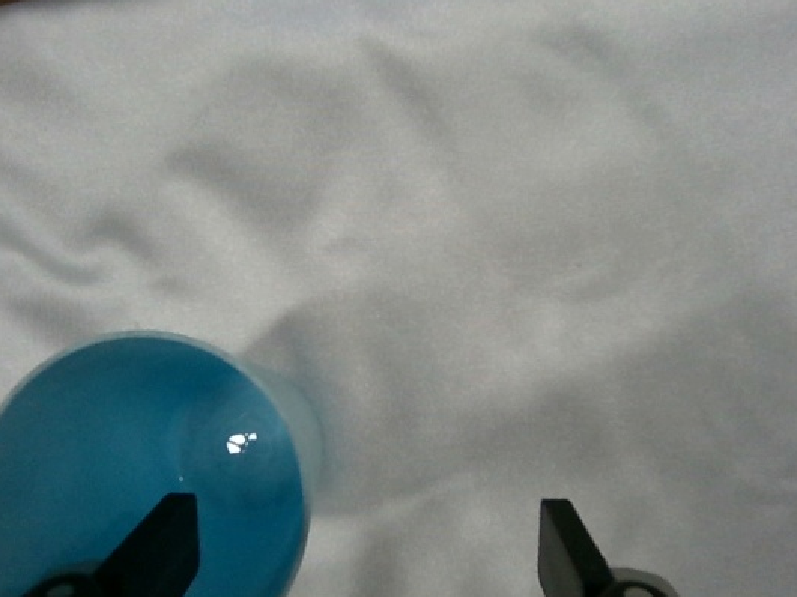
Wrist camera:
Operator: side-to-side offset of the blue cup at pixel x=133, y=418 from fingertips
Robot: From here, 2.9 inches to the left.
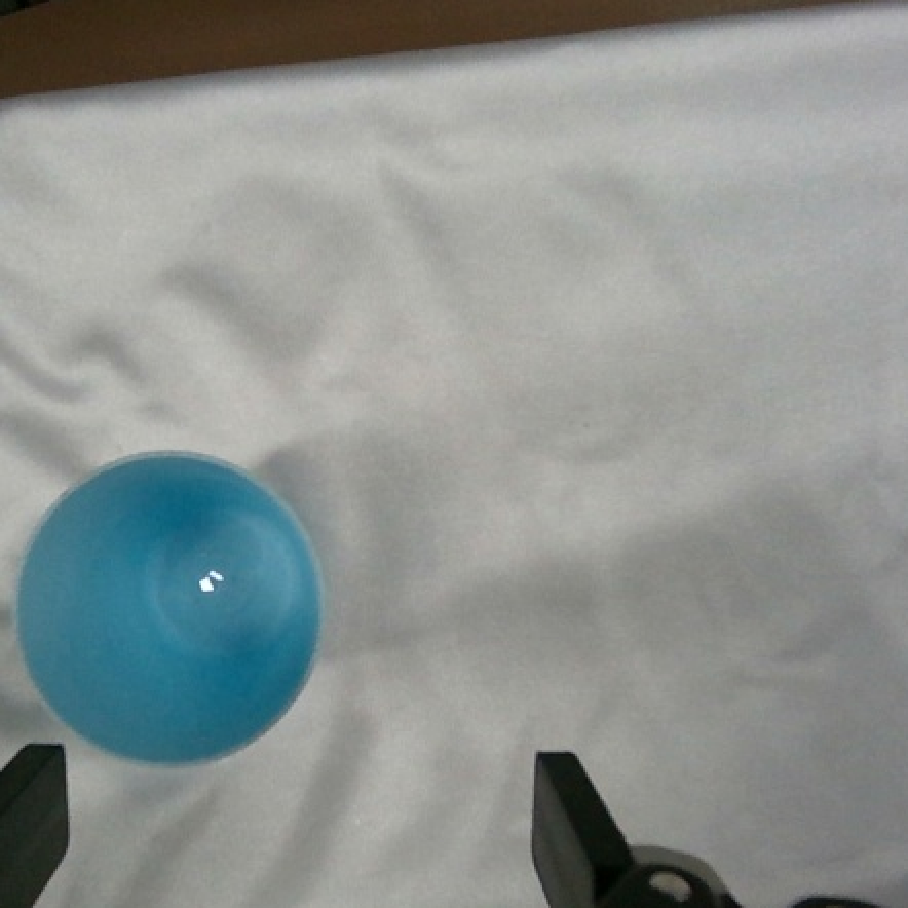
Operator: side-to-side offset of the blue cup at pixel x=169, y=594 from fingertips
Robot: From here, 2.1 inches to the left.
